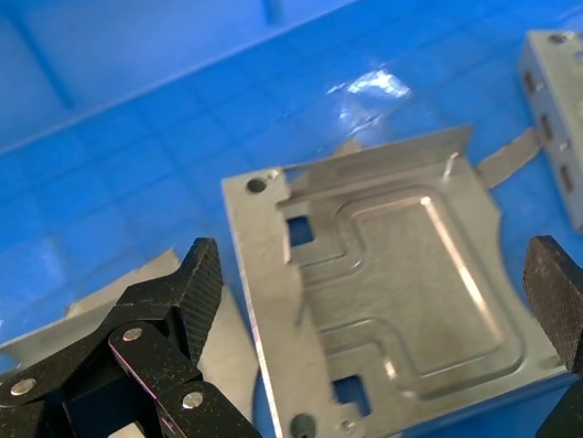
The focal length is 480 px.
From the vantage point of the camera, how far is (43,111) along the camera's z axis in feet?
1.03

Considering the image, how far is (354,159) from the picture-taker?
248mm

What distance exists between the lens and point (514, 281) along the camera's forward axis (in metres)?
0.22

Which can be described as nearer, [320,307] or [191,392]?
[191,392]

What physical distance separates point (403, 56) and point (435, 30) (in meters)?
0.04

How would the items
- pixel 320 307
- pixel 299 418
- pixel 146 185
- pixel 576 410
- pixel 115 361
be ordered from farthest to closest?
pixel 146 185, pixel 320 307, pixel 299 418, pixel 115 361, pixel 576 410

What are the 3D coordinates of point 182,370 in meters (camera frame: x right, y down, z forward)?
(-0.021, 0.029, 0.095)

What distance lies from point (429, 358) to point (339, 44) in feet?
0.77

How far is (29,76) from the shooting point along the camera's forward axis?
0.969 ft

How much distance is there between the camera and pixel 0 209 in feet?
0.95

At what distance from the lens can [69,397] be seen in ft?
0.32

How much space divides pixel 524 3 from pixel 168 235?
31.1cm

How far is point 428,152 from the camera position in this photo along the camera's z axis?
254 millimetres

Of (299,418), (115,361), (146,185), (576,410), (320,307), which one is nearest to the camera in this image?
(576,410)

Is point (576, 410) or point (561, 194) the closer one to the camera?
point (576, 410)

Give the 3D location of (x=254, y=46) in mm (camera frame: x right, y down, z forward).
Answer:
(-26, -125, 353)

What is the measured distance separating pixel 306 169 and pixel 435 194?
0.07 meters

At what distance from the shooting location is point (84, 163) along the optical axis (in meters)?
0.30

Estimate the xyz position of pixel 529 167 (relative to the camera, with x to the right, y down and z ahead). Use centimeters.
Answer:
(13.3, -2.9, 25.7)

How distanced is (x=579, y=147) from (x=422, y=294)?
4.15 inches

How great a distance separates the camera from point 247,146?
0.29 metres

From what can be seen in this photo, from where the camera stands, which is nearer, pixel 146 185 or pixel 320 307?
pixel 320 307

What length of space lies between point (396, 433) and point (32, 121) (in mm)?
280
